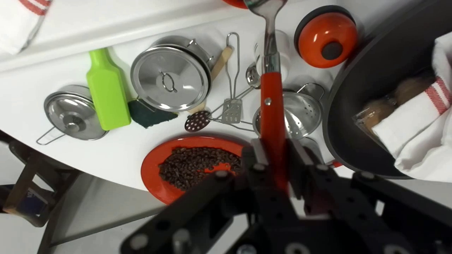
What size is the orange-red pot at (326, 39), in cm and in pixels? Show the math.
True size ≈ 6.9 cm
Edges: (309, 13), (344, 60)
Size in pixels = √((344 - 309)² + (60 - 13)²) = 59 px
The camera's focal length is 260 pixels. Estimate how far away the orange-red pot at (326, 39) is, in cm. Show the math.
Distance from the camera = focal length · true size / size in pixels = 260 · 6.9 / 59 = 30.4 cm
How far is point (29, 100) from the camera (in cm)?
42.5
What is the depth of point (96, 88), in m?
0.35
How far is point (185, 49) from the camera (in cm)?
30.9
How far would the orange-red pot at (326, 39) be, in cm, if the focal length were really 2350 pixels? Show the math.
Distance from the camera = focal length · true size / size in pixels = 2350 · 6.9 / 59 = 274.8 cm
